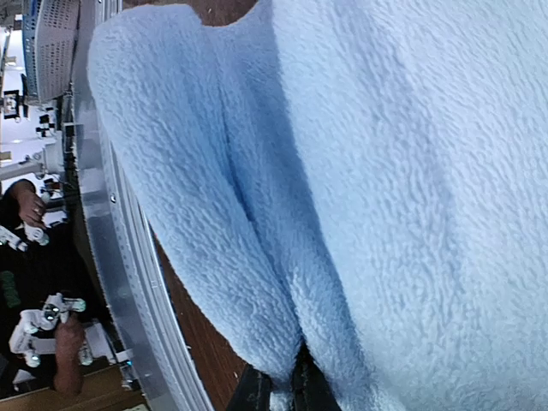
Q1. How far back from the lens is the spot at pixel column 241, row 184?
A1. The estimated depth of the spot at pixel column 241, row 184 from the camera is 7.8 cm.

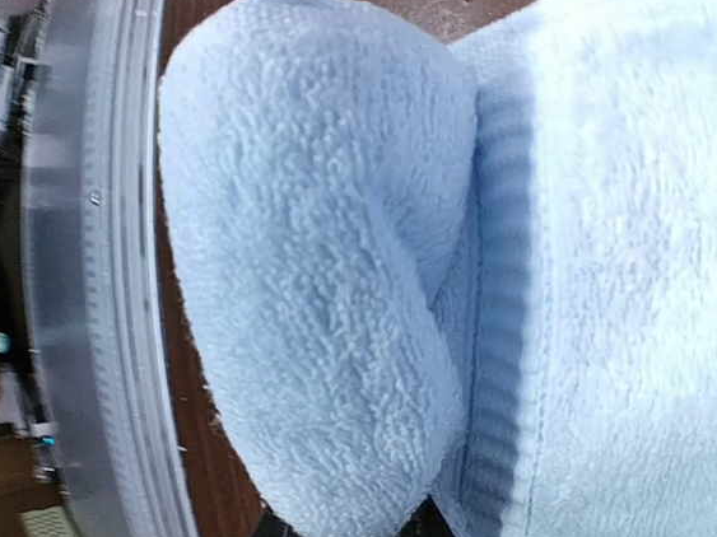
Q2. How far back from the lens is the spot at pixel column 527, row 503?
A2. The estimated depth of the spot at pixel column 527, row 503 from the camera is 7.4 cm.

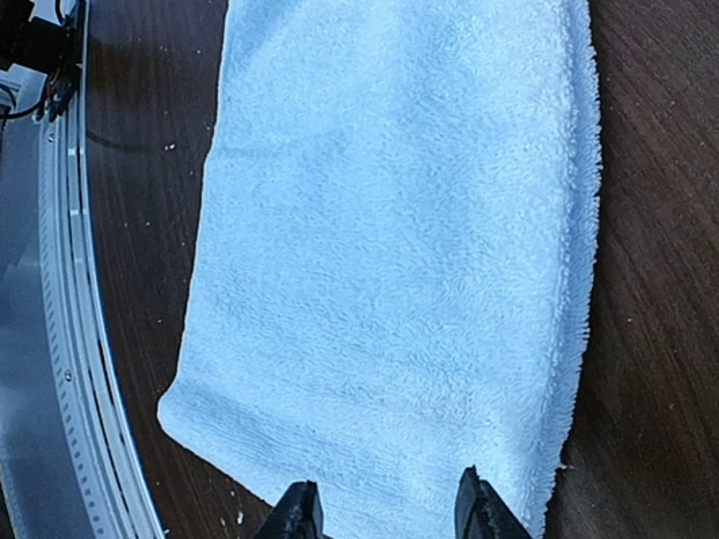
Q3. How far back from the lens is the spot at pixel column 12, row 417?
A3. The estimated depth of the spot at pixel column 12, row 417 from the camera is 46.8 cm.

